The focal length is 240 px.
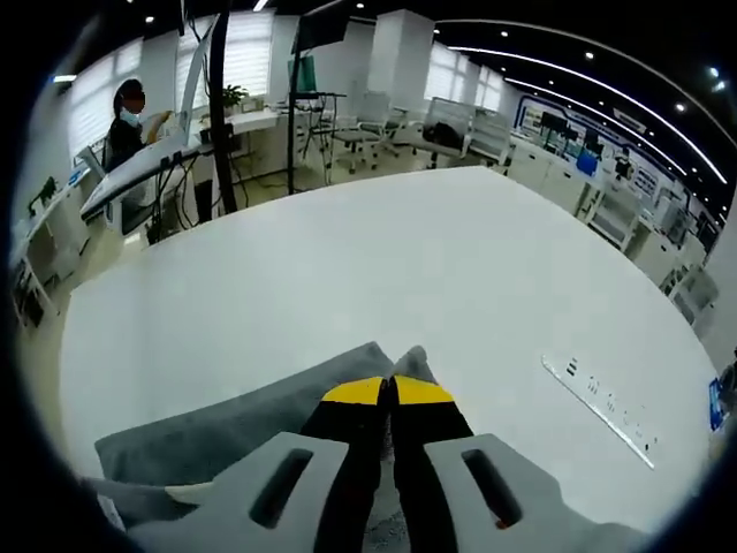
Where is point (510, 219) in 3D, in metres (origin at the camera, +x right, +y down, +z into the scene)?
(0.277, -0.106, 0.461)

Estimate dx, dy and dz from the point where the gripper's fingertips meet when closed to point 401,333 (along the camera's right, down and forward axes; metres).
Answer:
(0.008, 0.007, 0.101)

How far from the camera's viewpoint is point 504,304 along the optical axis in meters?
0.27

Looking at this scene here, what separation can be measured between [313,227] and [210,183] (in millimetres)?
1958

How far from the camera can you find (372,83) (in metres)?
3.22

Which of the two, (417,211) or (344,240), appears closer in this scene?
(344,240)

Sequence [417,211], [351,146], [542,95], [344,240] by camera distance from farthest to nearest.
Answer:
1. [542,95]
2. [351,146]
3. [417,211]
4. [344,240]

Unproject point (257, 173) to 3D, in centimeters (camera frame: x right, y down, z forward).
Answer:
(-140.7, -109.3, 237.0)

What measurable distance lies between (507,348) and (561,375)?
0.262 ft

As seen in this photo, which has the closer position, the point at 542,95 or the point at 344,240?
the point at 344,240

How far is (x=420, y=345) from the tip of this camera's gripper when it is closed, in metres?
0.10

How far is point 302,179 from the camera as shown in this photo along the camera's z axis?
7.494 ft

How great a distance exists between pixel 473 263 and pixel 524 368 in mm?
165

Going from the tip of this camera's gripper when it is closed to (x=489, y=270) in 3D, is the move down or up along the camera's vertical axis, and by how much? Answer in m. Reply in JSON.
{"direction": "up", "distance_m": 0.054}

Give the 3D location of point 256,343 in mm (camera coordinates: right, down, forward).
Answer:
(-115, 69, 196)

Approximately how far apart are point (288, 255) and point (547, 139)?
6037 millimetres

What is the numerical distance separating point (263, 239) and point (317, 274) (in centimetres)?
10.9

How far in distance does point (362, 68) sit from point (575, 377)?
16.903 ft

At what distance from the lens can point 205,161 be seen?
157.1cm

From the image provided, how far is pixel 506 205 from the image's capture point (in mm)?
516

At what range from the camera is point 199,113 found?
2290 mm

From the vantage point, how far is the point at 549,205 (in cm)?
60.0

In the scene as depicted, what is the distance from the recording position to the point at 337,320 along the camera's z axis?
23.0 cm

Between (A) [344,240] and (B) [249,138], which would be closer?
(A) [344,240]

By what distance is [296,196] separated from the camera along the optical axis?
1.345 ft

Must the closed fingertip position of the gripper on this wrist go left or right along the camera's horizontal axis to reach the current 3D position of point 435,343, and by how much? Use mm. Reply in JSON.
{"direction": "right", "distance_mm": 42}

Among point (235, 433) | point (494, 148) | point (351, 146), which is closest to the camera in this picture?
point (235, 433)
